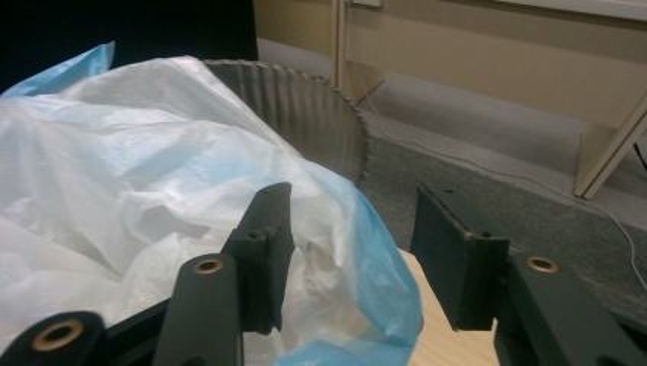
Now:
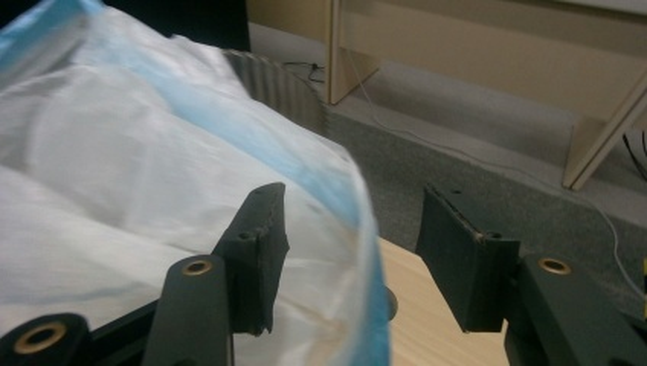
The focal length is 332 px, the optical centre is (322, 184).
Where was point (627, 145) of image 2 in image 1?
[639, 154]
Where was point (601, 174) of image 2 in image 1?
[614, 183]
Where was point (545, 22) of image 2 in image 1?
[552, 31]
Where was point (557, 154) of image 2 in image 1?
[567, 163]
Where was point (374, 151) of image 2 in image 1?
[382, 162]
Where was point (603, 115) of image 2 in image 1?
[614, 122]
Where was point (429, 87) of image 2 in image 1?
[435, 98]
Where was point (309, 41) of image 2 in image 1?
[314, 55]
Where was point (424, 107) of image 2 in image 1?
[431, 118]
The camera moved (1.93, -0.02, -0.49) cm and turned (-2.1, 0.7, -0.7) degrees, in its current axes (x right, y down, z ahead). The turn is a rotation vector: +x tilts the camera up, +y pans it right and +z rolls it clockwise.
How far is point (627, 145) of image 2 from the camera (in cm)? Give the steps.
In image 1: (639, 154)
Lens distortion: small
With the camera's turn undone = (639, 154) rotated by (2.1, -0.7, 0.7) degrees = (633, 146)
Shift in x = 633 - 627 = 6 px, too small to triangulate
Depth ~ 154.8 cm
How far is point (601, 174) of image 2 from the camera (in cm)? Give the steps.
In image 1: (614, 183)
Lens distortion: small
With the camera's turn undone = (614, 183) rotated by (2.1, -0.7, 0.7) degrees = (607, 174)
Shift in x = 607 - 601 = 6 px, too small to triangulate
Depth ~ 145.0 cm
